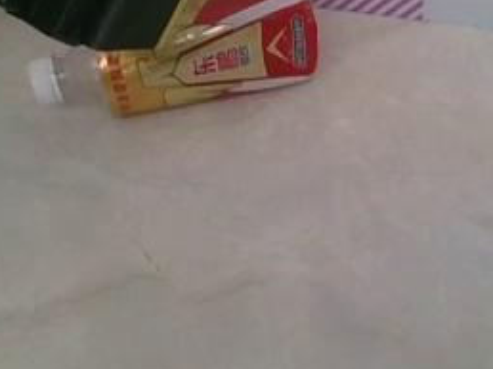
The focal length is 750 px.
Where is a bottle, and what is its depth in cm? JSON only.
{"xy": [245, 35], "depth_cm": 46.3}
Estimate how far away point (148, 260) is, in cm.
41.1
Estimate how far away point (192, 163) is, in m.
0.46
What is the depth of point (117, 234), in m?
0.43
